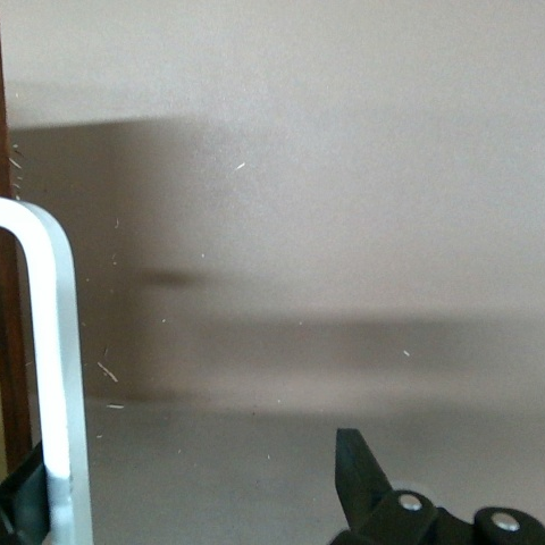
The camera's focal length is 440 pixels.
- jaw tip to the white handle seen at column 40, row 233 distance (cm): 9.8
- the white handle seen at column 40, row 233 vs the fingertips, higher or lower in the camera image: higher
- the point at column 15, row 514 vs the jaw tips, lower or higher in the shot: lower
